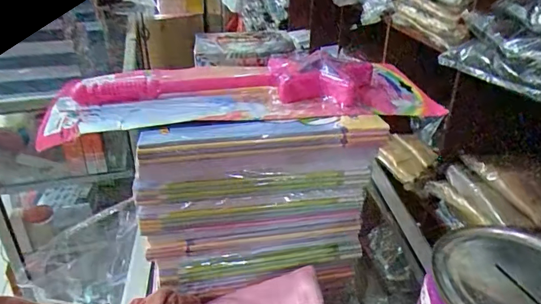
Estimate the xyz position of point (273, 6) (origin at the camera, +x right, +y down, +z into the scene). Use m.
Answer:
(0.008, -0.474, 1.366)

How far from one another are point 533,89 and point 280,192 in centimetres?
39.7

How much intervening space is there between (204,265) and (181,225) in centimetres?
5.9

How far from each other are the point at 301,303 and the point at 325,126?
6.39 inches

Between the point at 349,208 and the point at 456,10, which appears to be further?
the point at 456,10

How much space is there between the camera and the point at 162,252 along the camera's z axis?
15.53 inches

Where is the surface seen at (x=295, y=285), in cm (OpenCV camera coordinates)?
(2.3, 12.5, 39.2)

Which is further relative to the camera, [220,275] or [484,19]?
[484,19]

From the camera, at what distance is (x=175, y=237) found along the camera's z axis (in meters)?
0.386

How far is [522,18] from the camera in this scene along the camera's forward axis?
631 mm

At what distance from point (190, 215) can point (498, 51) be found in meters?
0.527

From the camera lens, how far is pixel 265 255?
42.6 centimetres

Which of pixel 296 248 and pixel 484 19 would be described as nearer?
pixel 296 248

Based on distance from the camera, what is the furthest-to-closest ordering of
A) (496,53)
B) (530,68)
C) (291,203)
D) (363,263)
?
1. (496,53)
2. (530,68)
3. (363,263)
4. (291,203)

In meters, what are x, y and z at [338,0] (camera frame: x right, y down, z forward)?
(0.166, -0.372, 1.032)

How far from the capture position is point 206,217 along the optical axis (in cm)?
38.6

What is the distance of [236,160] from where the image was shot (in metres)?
0.351

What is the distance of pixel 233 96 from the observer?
395 mm

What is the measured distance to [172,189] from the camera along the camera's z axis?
36.0 centimetres

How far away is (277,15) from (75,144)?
0.803 meters

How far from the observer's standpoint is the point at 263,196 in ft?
1.260

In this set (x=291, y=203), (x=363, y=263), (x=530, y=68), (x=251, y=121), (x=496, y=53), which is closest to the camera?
(x=251, y=121)

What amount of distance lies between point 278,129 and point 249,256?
5.73 inches
